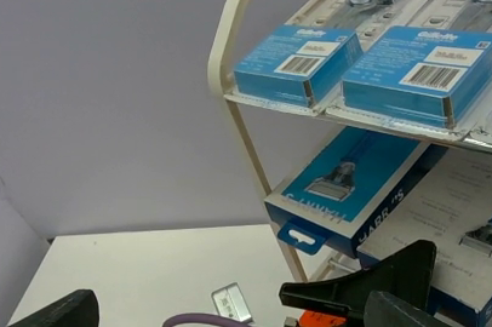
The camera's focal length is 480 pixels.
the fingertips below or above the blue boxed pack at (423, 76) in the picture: below
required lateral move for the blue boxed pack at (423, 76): right
